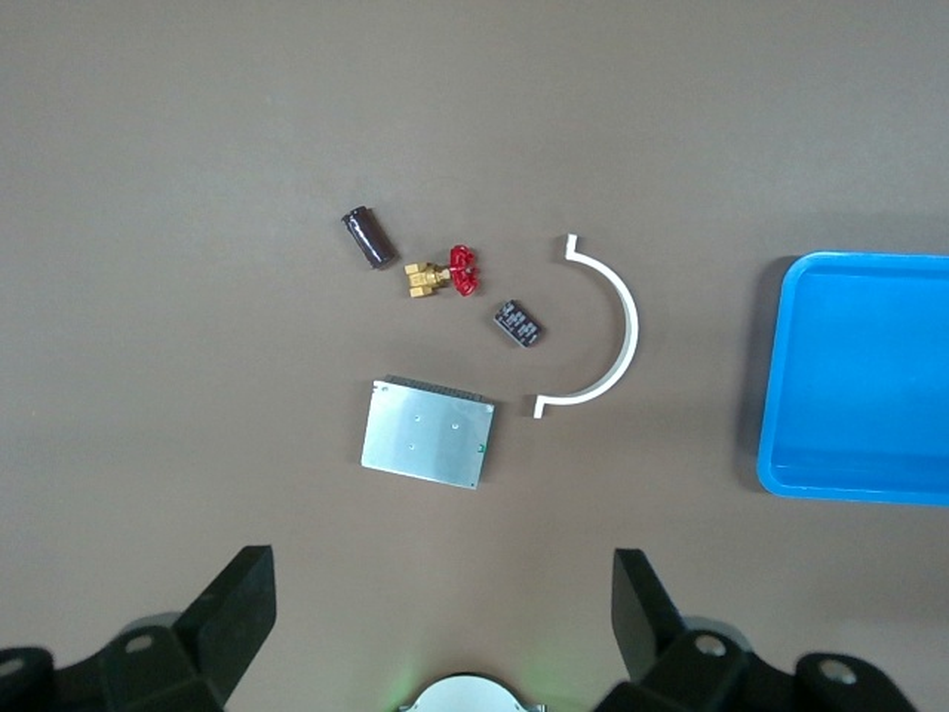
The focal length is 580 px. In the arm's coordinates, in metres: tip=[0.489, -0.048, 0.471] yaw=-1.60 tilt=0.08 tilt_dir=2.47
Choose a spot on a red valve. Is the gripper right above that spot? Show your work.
Red valve: at (463, 267)
Spot straight below the gripper: (490, 353)
Gap right in the picture ≈ -0.025 m
Gap up in the picture ≈ 0.093 m
Picture right, in the arm's axes = (cos(yaw), sin(yaw)) = (cos(-1.60), sin(-1.60)) = (-0.029, -1.000)
Picture up, in the arm's axes = (-sin(yaw), cos(yaw)) = (1.000, -0.029)
Move = gap right × picture right + gap up × picture up = -0.025 × (-0.029, -1.000) + 0.093 × (1.000, -0.029) = (0.094, 0.022) m
New position = tip + move = (0.489, -0.048) + (0.094, 0.022) = (0.583, -0.026) m
Length of the move = √(0.094² + 0.022²) = 0.097 m
Lined up (within 0.02 m)? 0.097 ≥ 0.02, so no
